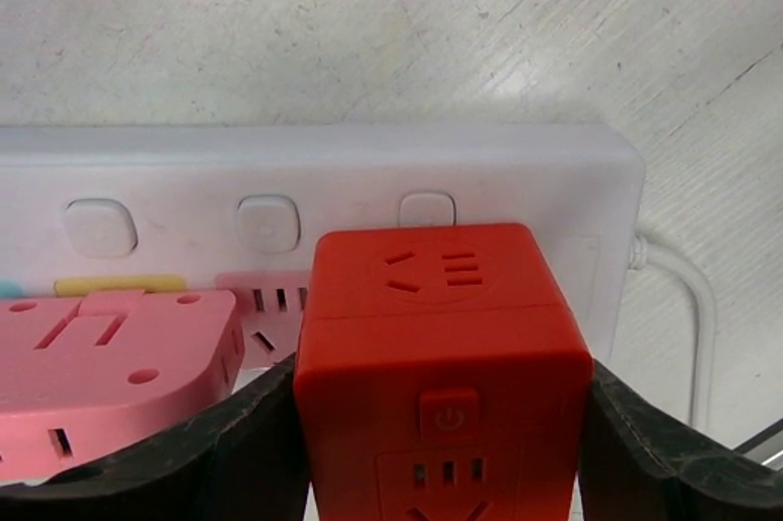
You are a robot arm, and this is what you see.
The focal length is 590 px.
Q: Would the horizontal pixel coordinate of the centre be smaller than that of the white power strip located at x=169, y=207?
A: No
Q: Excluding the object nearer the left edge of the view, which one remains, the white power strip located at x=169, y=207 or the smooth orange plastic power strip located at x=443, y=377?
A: The smooth orange plastic power strip
